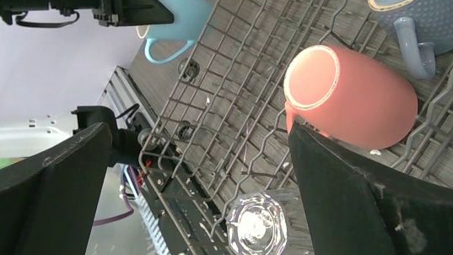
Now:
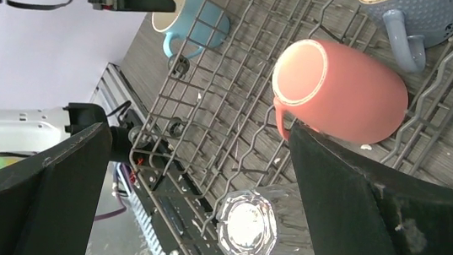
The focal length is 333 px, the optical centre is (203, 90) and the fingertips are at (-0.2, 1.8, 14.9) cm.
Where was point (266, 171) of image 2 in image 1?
[274, 175]
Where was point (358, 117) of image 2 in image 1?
[368, 122]
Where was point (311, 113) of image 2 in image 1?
[322, 118]
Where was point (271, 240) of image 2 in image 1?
[281, 242]
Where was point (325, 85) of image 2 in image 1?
[337, 90]
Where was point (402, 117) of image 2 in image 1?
[412, 123]
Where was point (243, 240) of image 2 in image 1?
[253, 242]
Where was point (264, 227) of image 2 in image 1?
[275, 229]
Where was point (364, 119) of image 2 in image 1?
[374, 124]
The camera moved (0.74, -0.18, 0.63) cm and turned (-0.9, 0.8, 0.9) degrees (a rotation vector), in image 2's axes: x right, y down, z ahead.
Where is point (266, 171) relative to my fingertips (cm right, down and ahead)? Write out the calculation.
In image 1: (274, 175)
Lens distortion: small
With the camera's turn undone = (274, 175) rotated by (0.9, -0.8, -0.9) degrees = (270, 168)
Shift in x = 270 - 266 = 4 px, too small to triangulate
Depth by eye: about 39.6 cm
Right of the camera = (x - centre x) * depth / focal length = (266 - 203) * 39.6 / 333 = 7.5 cm
Down from the camera = (y - centre y) * depth / focal length = (171 - 90) * 39.6 / 333 = 9.6 cm
Offset = (right, down, depth) - fingertips = (7.5, 9.6, 39.6) - (-0.2, 1.8, 14.9) = (7.7, 7.8, 24.7) cm
Between the fingers? no
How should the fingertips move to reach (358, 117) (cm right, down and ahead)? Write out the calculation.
In image 1: (368, 122)
Lens distortion: small
With the camera's turn undone = (368, 122) rotated by (0.9, -0.8, -0.9) degrees = (362, 114)
Shift in x = 362 - 358 = 4 px, too small to triangulate
Depth by eye: about 27.0 cm
Right of the camera = (x - centre x) * depth / focal length = (358 - 203) * 27.0 / 333 = 12.6 cm
Down from the camera = (y - centre y) * depth / focal length = (117 - 90) * 27.0 / 333 = 2.2 cm
Offset = (right, down, depth) - fingertips = (12.6, 2.2, 27.0) - (-0.2, 1.8, 14.9) = (12.8, 0.4, 12.1) cm
Between the fingers? no
